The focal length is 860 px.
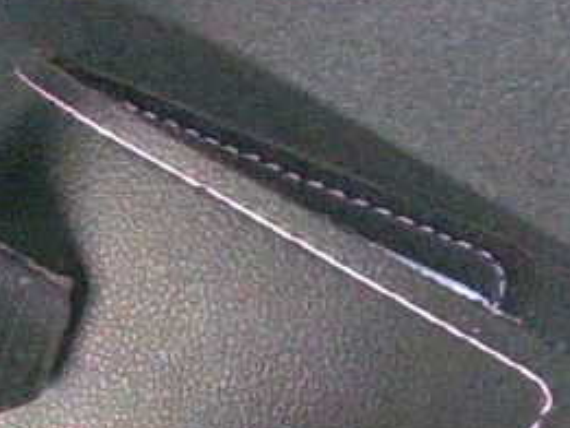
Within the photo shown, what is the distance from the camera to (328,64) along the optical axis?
11.7cm

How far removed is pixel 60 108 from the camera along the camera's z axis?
0.328 feet

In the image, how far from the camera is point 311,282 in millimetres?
96

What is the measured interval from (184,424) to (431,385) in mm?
28

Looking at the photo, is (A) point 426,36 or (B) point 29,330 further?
(A) point 426,36

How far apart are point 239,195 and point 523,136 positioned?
0.126 ft

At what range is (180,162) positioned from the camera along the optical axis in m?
0.098

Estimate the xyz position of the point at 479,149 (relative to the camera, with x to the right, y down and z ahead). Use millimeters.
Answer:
(24, -8, 114)

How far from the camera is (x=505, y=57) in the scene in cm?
11.4

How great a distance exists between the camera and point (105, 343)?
10.0cm

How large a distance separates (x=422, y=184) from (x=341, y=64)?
0.062 ft

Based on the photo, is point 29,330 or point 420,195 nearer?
point 29,330

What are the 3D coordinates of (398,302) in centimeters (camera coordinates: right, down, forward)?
(1.2, 1.0, 9.5)

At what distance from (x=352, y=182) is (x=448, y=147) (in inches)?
0.49

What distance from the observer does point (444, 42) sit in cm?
11.5

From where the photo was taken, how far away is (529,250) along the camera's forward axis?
11.3 cm

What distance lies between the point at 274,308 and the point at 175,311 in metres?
0.011

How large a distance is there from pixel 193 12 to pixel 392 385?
2.28 inches

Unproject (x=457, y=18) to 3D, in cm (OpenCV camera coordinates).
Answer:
(2.1, -2.4, 11.5)

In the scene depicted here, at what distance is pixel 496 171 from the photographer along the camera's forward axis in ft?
0.374
